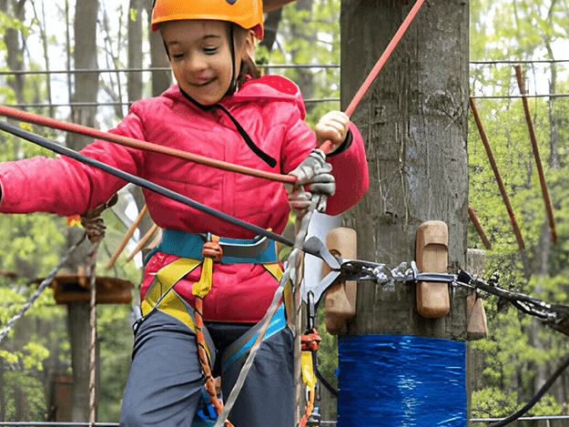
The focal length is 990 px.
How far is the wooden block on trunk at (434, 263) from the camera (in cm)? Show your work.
Endpoints: (431, 220), (433, 318)
Physical size: about 31.4 cm
Size in the image = sqrt((433 - 431)^2 + (318 - 220)^2) = 98 px
Distance = focal length * physical size / size in the image = 990 * 31.4 / 98 = 317.2 cm
